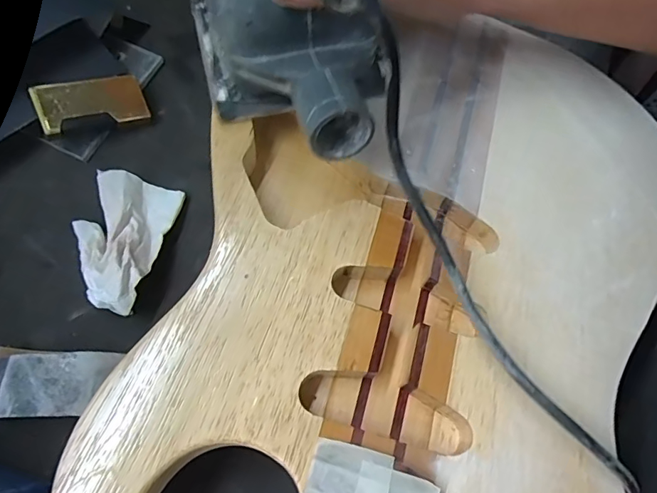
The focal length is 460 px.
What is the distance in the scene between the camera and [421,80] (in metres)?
0.32

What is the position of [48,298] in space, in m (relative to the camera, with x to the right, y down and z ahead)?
(-0.177, 0.033, 0.292)

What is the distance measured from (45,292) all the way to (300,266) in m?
0.17

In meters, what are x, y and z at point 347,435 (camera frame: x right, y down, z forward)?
(0.009, 0.090, 0.220)

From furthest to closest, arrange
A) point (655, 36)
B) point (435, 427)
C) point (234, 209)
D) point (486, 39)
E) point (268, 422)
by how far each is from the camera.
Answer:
point (486, 39) → point (655, 36) → point (234, 209) → point (435, 427) → point (268, 422)

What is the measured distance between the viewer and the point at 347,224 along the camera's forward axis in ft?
0.88

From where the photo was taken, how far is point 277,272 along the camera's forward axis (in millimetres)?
253

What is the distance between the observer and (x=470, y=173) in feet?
0.95

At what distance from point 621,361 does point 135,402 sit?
0.828 feet

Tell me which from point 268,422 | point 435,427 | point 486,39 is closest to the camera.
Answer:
point 268,422

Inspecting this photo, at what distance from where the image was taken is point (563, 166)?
30.0cm

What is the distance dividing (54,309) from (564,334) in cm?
30.3

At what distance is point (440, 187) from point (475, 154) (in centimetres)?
3.8

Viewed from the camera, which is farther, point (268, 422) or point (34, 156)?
point (34, 156)

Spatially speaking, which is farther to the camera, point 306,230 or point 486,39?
point 486,39

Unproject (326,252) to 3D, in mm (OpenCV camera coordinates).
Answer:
(-1, 3, 259)

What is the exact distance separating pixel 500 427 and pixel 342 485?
0.08 m

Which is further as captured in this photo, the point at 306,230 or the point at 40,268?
the point at 40,268

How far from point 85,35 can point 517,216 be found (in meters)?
0.33

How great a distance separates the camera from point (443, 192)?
283 mm

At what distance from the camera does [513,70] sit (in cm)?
33.1

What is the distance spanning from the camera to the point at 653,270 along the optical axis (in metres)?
0.27

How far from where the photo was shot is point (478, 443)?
0.732 ft
